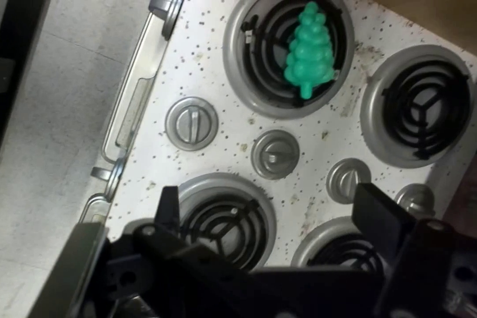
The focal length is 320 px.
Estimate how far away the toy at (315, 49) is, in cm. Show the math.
Real size ≈ 4.0 cm
Edges: (287, 53), (332, 47)
Size in the image = √((332 - 287)² + (53 - 47)²) = 45 px
Depth = focal length · real size / size in the image = 320 · 4.0 / 45 = 28.4 cm
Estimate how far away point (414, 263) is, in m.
0.089
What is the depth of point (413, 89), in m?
0.348
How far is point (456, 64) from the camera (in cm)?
35.2
